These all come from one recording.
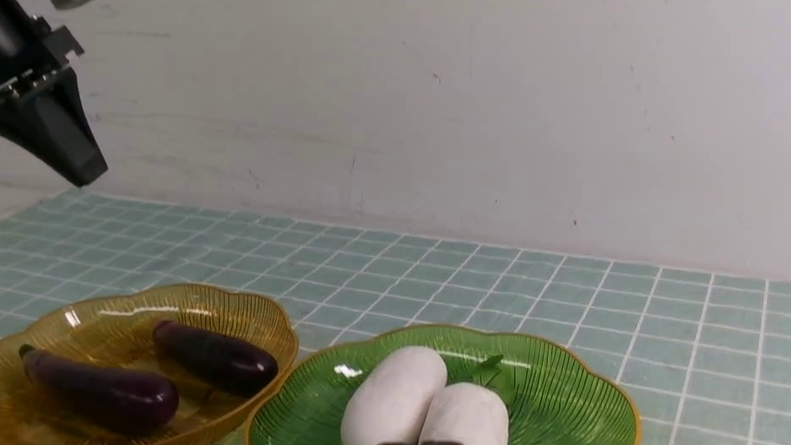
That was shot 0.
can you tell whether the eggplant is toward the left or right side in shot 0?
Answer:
Left.
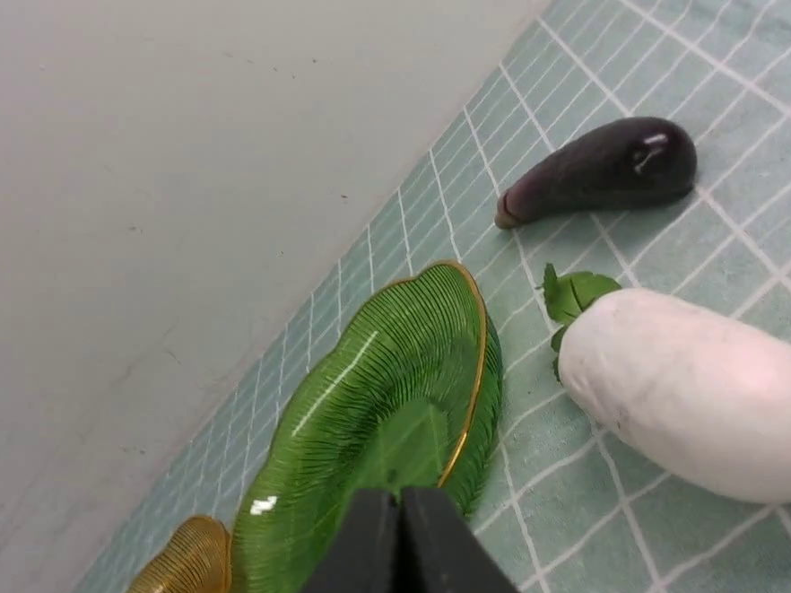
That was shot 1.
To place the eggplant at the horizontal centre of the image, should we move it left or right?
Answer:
Left.
